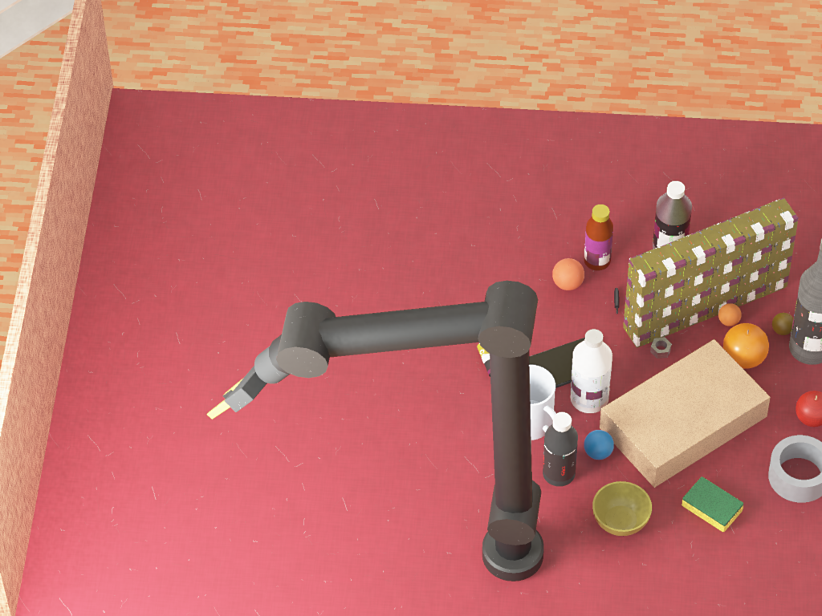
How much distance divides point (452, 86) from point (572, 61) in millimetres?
281

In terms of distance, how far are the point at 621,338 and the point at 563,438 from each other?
1.136 feet

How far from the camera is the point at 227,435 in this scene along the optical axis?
475.6 cm

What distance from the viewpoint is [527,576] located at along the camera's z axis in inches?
179.98

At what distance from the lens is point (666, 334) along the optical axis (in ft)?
15.97

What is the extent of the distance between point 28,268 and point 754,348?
124.9cm

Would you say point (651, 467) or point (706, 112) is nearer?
point (651, 467)

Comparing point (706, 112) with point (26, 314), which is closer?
point (26, 314)

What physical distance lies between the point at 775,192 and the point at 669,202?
288 mm

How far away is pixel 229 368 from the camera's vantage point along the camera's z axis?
15.877 feet

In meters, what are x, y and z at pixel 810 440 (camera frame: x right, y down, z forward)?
(0.675, 0.224, 4.680)

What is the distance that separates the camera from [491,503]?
449.5 cm

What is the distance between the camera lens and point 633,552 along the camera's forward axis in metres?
4.61

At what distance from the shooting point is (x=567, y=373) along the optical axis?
4.82 metres

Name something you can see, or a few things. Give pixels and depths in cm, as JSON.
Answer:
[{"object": "bottle", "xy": [672, 215], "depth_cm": 487.6}, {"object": "ball", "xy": [783, 323], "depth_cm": 484.1}]

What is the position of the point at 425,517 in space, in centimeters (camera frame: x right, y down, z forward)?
(2.5, 35.2, 465.3)

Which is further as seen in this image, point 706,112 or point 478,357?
point 706,112

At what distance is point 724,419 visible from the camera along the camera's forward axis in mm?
4692
